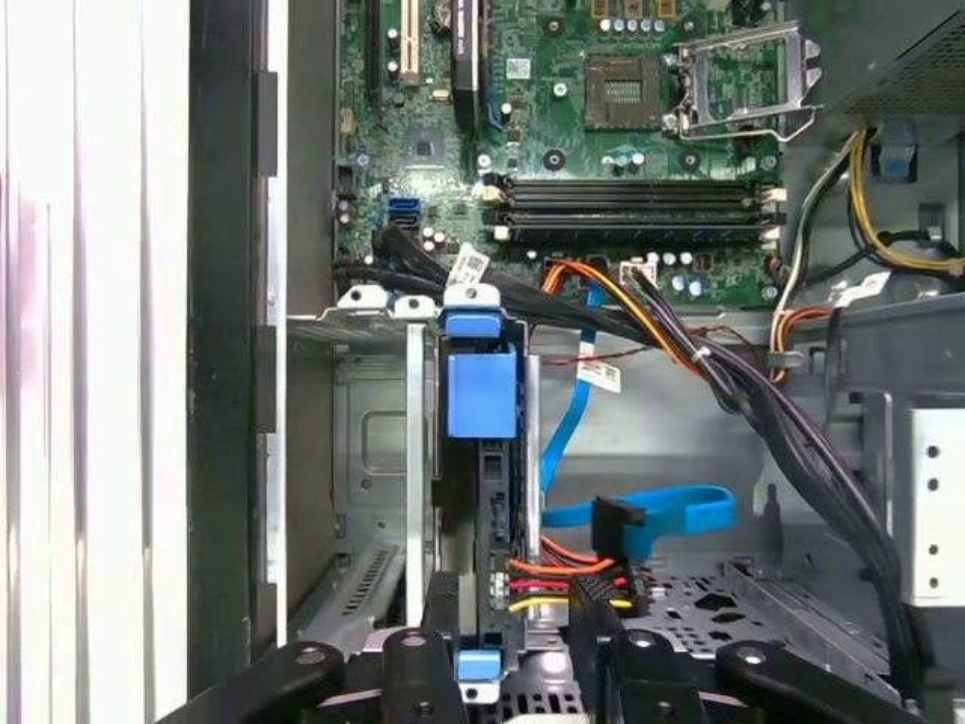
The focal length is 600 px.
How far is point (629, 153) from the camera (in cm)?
33.0
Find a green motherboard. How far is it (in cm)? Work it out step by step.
Pixel: (575, 98)
Edge pixels: (338, 153), (778, 153)
Apparent span = 778 - 338 = 440 px
True span: about 24.5 cm
Distance = focal length * true span / apparent span = 600 * 24.5 / 440 = 33.4 cm
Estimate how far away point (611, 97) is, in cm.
33.0
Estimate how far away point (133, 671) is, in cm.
34.8
